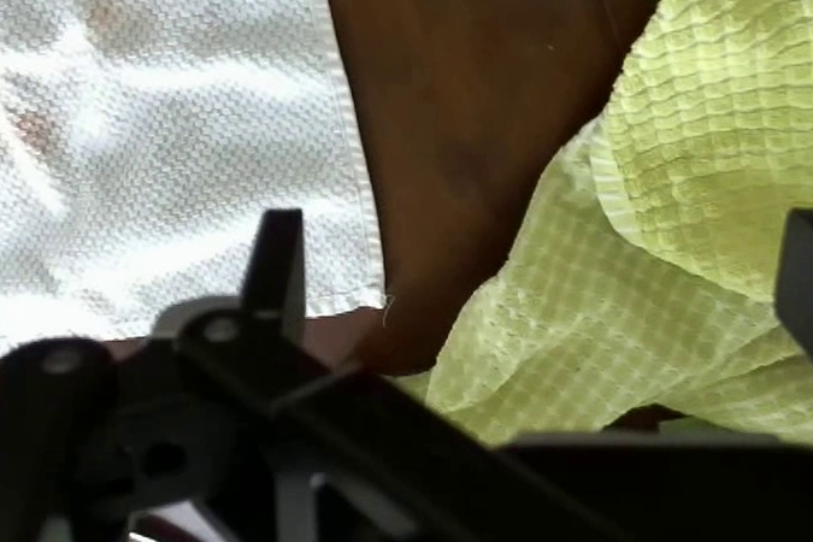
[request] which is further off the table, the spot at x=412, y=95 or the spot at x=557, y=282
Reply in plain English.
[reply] The spot at x=557, y=282 is higher.
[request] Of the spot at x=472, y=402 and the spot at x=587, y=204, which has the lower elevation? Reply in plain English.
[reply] The spot at x=587, y=204 is lower.
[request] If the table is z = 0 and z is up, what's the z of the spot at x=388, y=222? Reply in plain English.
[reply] Its height is 0.0cm.
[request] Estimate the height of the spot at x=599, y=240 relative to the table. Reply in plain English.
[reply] It's 2.8cm up.
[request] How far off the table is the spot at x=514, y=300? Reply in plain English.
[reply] Its height is 4.5cm.
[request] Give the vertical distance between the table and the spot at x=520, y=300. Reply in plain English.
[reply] It's 4.5cm up.
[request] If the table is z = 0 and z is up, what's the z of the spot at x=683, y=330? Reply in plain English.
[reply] Its height is 5.3cm.
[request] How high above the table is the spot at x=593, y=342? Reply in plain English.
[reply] It's 5.1cm up.
